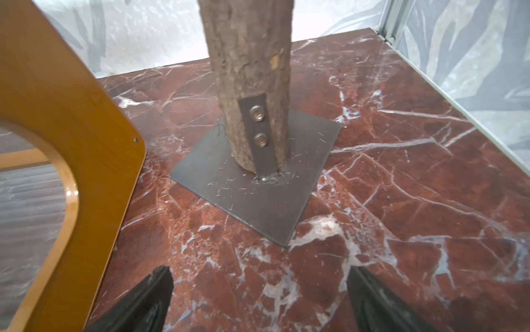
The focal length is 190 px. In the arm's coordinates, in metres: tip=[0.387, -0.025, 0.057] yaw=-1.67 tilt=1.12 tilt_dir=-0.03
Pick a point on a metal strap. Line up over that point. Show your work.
Metal strap: pixel (262, 155)
Spot straight below the gripper: (270, 287)
Error right in the picture ≈ -0.001 m
Error up in the picture ≈ 0.090 m
Picture right, in the arm's axes = (cos(yaw), sin(yaw)) = (cos(-1.67), sin(-1.67)) = (-0.099, -0.995)
Picture up, in the arm's axes = (-sin(yaw), cos(yaw)) = (0.995, -0.099)
Move = error right × picture right + error up × picture up = -0.001 × (-0.099, -0.995) + 0.090 × (0.995, -0.099) = (0.090, -0.008) m
Target = tip + move = (0.387, -0.025) + (0.090, -0.008) = (0.477, -0.033) m
Distance to move = √(0.090² + (-0.008)²) = 0.090 m
Lined up before the move (within 0.02 m)? 0.090 ≥ 0.02, so no
